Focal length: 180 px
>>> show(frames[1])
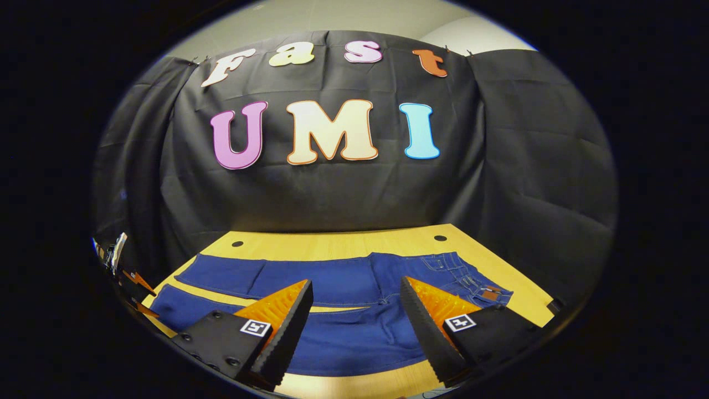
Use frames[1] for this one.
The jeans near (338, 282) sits 16.1 inches from the camera.
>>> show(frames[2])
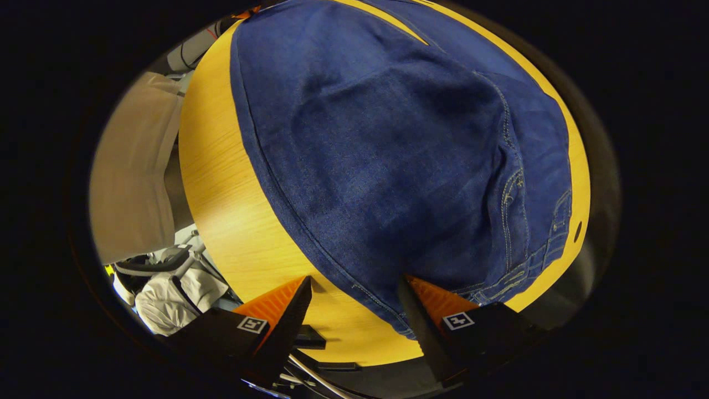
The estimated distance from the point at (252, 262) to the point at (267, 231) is 1.8 inches.
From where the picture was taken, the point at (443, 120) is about 4.1 inches away.
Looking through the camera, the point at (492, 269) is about 4.7 inches away.
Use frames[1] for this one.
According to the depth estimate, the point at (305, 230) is 27.6 inches from the camera.
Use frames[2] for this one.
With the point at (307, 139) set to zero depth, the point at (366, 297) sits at 0.9 inches.
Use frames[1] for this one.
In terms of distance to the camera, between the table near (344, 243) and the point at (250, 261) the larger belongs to the table near (344, 243).
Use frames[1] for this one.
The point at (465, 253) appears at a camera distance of 19.2 inches.
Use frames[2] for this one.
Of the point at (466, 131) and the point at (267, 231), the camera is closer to the point at (466, 131).
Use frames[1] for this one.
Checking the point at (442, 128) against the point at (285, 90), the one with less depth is the point at (285, 90).
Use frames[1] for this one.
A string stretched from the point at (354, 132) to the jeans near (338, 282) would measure 21.7 inches.
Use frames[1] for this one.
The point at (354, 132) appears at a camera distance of 23.3 inches.
